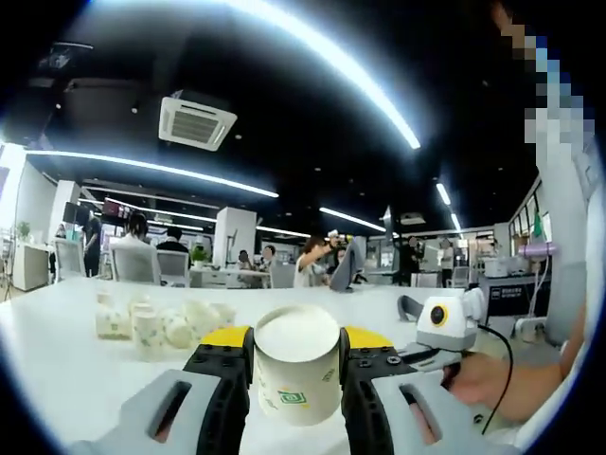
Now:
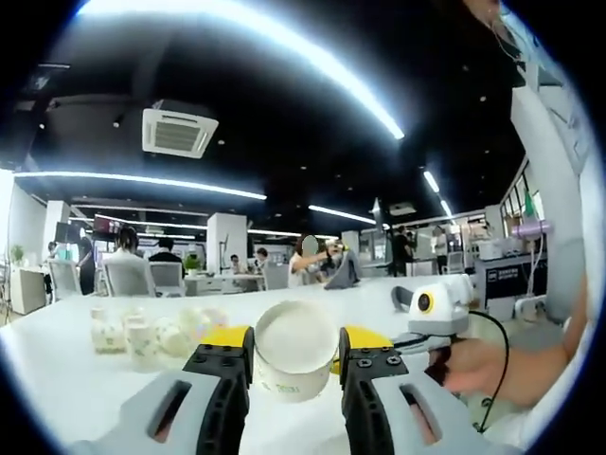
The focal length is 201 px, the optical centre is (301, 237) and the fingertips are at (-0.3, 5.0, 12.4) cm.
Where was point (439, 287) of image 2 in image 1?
[455, 301]
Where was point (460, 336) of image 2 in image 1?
[468, 350]
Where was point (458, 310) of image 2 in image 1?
[470, 326]
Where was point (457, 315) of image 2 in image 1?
[469, 331]
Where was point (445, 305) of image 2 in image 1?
[459, 320]
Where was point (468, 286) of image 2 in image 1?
[481, 303]
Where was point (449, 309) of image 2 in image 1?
[463, 324]
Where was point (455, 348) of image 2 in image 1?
[464, 363]
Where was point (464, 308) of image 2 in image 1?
[474, 324]
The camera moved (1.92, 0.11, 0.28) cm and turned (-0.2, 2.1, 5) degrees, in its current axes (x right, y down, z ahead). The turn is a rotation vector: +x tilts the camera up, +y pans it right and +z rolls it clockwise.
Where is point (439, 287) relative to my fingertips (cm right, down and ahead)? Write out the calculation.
Same point in image 1: (455, 301)
Lens distortion: too large to triangulate
Estimated depth ≈ 19.3 cm
Right of the camera ≈ 16.6 cm
Down from the camera ≈ 6.0 cm
Offset = (right, down, depth) - fingertips = (16.6, 6.0, 19.3) - (-0.3, 5.0, 12.4) = (16.9, 1.0, 6.9) cm
Between the fingers? no
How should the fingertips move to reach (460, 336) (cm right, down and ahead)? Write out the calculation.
Same point in image 1: (468, 350)
Lens distortion: too large to triangulate
Estimated depth ≈ 15.8 cm
Right of the camera ≈ 18.7 cm
Down from the camera ≈ 11.6 cm
Offset = (right, down, depth) - fingertips = (18.7, 11.6, 15.8) - (-0.3, 5.0, 12.4) = (19.0, 6.6, 3.4) cm
Between the fingers? no
